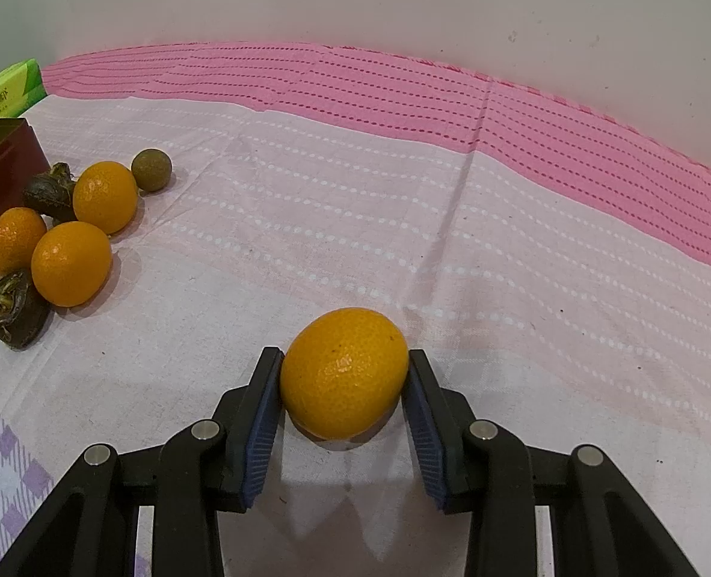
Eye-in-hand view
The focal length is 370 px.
> Does point (475, 242) appear closer to the camera than point (91, 158) in this picture?
yes
> what is the distance from camera to point (337, 181) minus the distance to point (466, 392)
about 6.8 cm
> what is distance of point (592, 203) to the camera
about 19.2 cm
